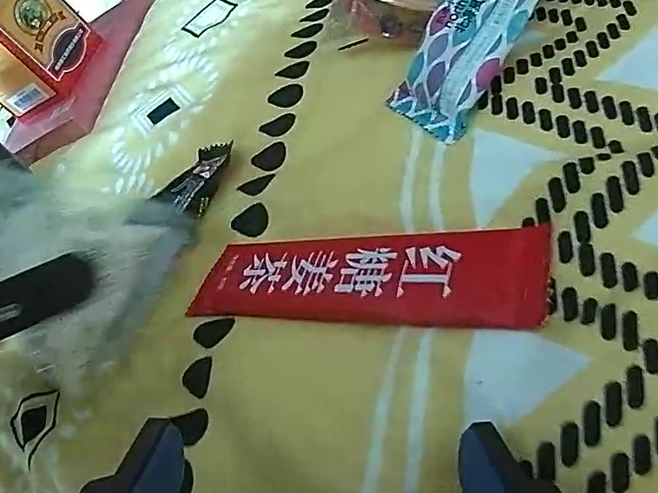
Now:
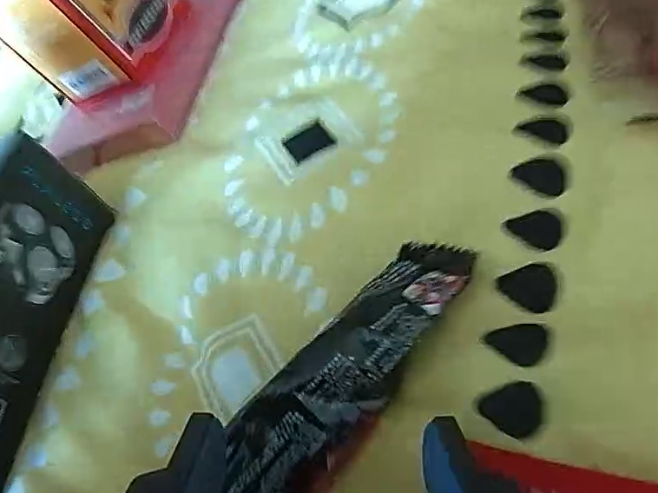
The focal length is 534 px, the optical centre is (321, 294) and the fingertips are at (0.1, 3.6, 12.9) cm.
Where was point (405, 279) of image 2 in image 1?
[195, 166]
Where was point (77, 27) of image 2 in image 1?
[18, 58]
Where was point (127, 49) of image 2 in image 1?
[53, 72]
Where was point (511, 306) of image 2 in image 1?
[258, 170]
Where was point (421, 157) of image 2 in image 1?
[223, 104]
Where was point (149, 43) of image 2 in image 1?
[68, 67]
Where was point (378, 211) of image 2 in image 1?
[193, 138]
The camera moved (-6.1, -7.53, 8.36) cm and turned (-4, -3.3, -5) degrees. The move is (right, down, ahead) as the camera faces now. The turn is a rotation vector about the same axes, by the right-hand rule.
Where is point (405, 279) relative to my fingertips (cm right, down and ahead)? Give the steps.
Match in image 1: (195, 166)
Lens distortion: small
With the camera's turn undone = (195, 166) rotated by (4, 3.3, 5) degrees = (238, 118)
Shift in x = 238 - 405 = -167 px
Pixels from centre = 238 - 321 = -83 px
Depth = (focal length × move right - pixels from centre × move ahead) / shift = (534 × (-6.1) - (-83) × 8.36) / (-167) = (-3257.4 - (-693.88)) / (-167) = -2563.52 / (-167) = 15.4 cm
Right of the camera = (x - centre x) × depth / focal length = (405 - 321) × 15.4 / 534 = 2.4 cm
Down from the camera = (y - centre y) × depth / focal length = (279 - 294) × 15.4 / 534 = -0.4 cm
Offset = (right, down, depth) - fingertips = (2.4, -0.4, 15.4) - (0.1, 3.6, 12.9) = (2.3, -4.0, 2.5) cm
Between the fingers? no
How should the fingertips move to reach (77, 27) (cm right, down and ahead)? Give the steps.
Match in image 1: (18, 58)
Lens distortion: too large to triangulate
Depth by eye ≈ 23.9 cm
Right of the camera ≈ -13.1 cm
Down from the camera ≈ -14.4 cm
Offset = (right, down, depth) - fingertips = (-13.1, -14.4, 23.9) - (0.1, 3.6, 12.9) = (-13.2, -18.0, 11.0) cm
Between the fingers? no
